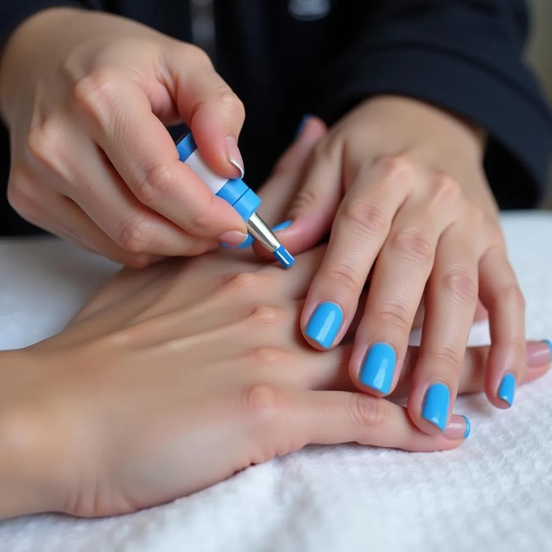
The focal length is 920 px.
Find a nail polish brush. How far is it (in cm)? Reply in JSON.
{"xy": [234, 199], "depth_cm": 36.5}
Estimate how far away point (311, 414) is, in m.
0.34
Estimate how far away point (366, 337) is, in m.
0.36
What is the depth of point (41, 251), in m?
0.47
